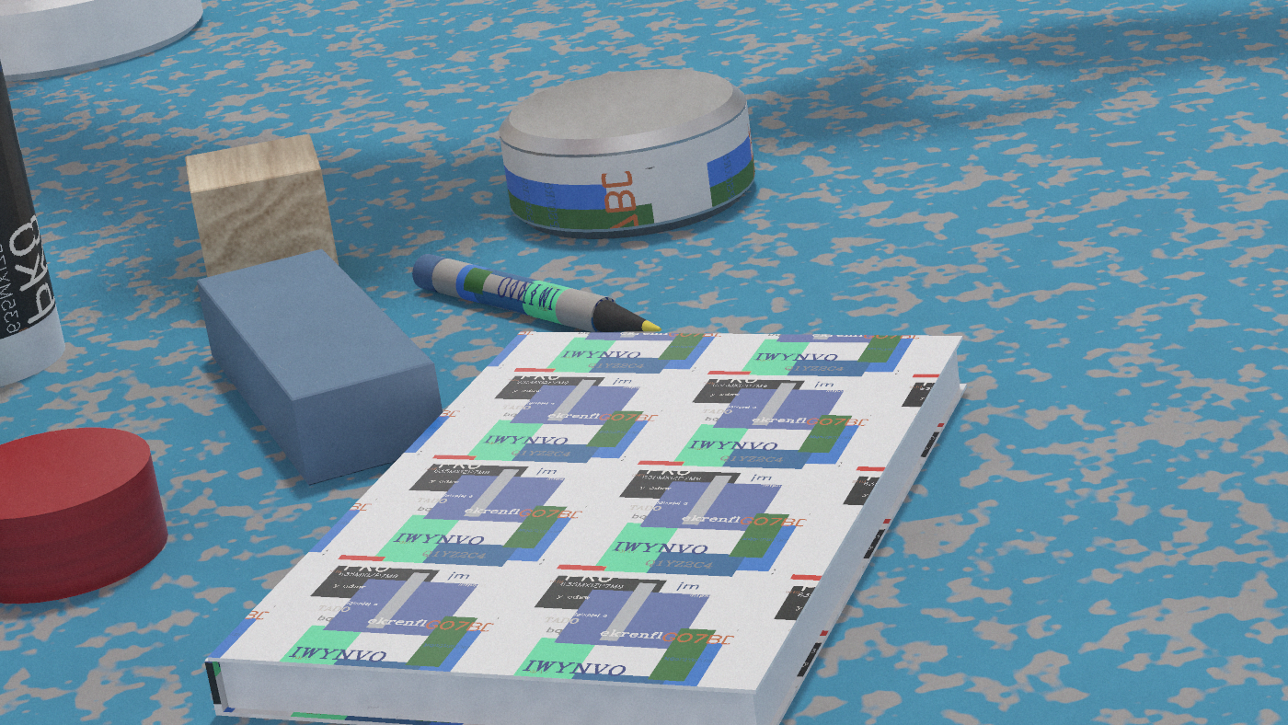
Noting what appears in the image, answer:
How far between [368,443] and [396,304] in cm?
12.8

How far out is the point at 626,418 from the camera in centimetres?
69.4

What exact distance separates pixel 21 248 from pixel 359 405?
160mm

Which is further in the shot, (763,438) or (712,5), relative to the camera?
(712,5)

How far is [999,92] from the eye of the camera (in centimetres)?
96.9

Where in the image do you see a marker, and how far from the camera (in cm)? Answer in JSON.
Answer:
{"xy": [526, 296], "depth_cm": 80.9}

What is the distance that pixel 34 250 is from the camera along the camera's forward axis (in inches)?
32.38

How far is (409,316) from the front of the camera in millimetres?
831

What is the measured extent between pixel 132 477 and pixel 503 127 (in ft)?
0.84

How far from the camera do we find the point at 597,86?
36.12 inches

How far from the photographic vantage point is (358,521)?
65.5 cm

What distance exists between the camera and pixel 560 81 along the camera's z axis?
1060mm

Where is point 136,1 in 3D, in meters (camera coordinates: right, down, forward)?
(-0.227, -0.162, 1.178)

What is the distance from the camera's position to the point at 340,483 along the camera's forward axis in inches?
28.20

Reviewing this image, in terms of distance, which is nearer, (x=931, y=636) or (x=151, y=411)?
(x=931, y=636)

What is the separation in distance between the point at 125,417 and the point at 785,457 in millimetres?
227

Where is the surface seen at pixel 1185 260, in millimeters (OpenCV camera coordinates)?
(162, -30, 789)

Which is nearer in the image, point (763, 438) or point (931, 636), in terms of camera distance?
point (931, 636)
